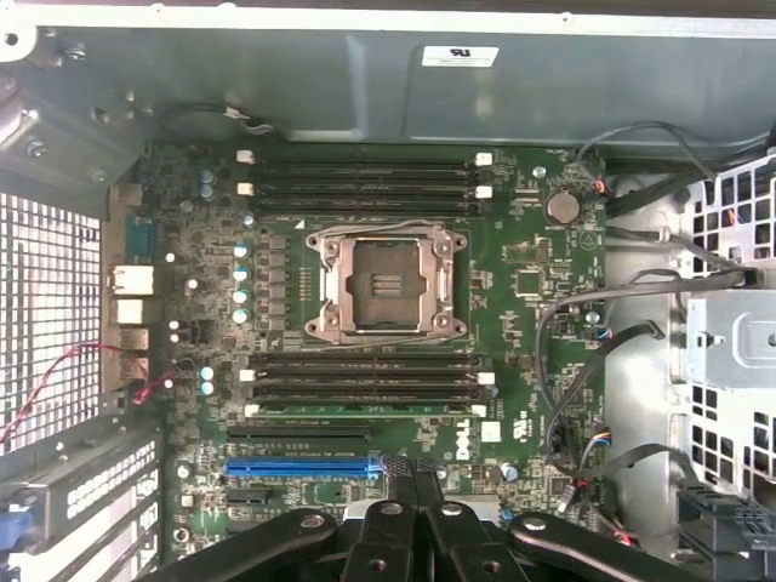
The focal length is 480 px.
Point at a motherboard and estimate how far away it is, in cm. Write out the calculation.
Position in the image: (354, 296)
Endpoints: (156, 352), (544, 304)
Size in pixels = √((544 - 156)² + (352 - 304)²) = 391 px
True size ≈ 25.6 cm
Depth = focal length × true size / size in pixels = 480 × 25.6 / 391 = 31.4 cm
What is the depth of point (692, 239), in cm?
32.4
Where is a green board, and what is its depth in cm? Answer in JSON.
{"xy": [521, 261], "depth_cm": 31.4}
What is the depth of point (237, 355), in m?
0.311
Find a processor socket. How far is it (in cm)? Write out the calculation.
Position in the image: (386, 275)
Endpoints: (321, 282), (452, 282)
Size in pixels = 452 - 321 = 131 px
True size ≈ 8.4 cm
Depth = focal length × true size / size in pixels = 480 × 8.4 / 131 = 30.8 cm
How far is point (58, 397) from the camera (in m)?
0.237
